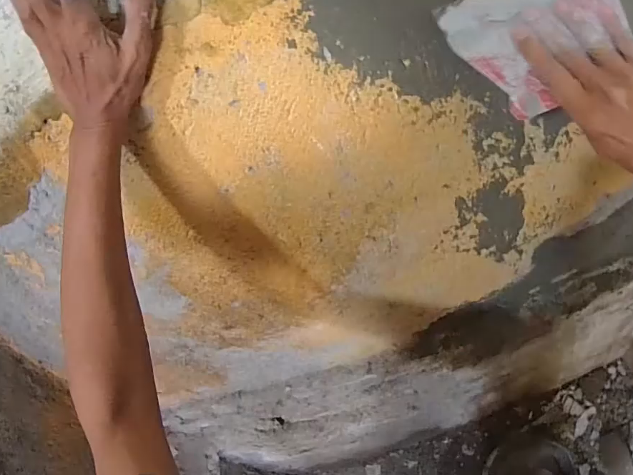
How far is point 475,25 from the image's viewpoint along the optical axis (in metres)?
0.328

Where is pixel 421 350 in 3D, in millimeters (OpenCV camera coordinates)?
(204, 231, 859)

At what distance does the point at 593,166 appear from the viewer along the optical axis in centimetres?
53.9

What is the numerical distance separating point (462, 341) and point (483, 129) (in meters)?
0.511

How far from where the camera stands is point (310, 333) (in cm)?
77.0

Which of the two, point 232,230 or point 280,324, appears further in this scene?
point 280,324

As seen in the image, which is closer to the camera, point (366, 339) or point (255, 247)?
point (255, 247)

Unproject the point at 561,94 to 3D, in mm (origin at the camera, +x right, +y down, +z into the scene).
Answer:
(178, -106, 277)

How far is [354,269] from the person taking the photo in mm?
639

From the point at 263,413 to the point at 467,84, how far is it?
824 mm

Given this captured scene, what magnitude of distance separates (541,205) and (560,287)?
1.063 ft

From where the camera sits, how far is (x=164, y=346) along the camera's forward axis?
0.741m

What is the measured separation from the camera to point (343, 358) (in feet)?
2.886

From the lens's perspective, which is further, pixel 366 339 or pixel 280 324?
pixel 366 339

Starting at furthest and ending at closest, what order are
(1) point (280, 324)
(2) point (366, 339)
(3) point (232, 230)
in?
(2) point (366, 339) → (1) point (280, 324) → (3) point (232, 230)

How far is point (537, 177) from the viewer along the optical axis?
0.540 meters

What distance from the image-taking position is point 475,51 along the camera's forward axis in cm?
32.3

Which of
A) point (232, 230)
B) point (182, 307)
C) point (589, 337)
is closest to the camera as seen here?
point (232, 230)

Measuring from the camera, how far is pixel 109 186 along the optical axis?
0.345m

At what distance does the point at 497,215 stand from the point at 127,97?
1.644 ft

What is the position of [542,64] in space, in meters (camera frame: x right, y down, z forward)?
(0.169, -0.134, 0.287)

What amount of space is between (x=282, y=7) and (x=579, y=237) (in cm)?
64.8

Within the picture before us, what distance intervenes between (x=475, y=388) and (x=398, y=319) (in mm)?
418
